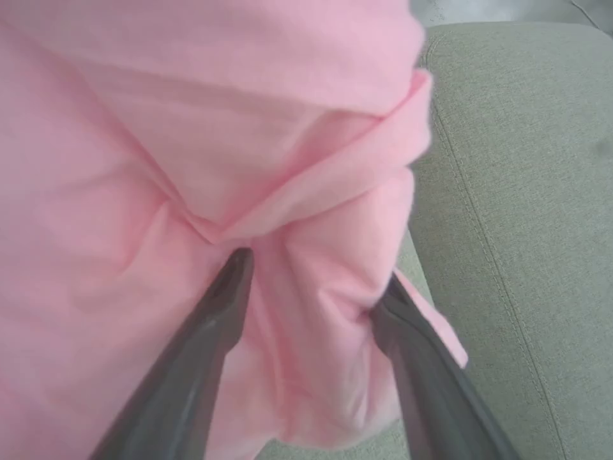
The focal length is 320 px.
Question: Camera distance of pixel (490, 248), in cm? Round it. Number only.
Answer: 32

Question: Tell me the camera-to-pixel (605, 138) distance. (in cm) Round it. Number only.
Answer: 39

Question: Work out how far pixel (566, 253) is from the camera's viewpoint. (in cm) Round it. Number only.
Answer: 32

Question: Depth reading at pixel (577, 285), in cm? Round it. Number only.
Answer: 31

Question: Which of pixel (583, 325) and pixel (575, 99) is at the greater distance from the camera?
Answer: pixel (575, 99)

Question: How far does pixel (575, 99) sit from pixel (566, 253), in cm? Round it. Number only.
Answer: 21

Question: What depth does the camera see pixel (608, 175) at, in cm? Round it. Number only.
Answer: 35

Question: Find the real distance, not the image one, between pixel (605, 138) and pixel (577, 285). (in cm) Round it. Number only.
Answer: 21

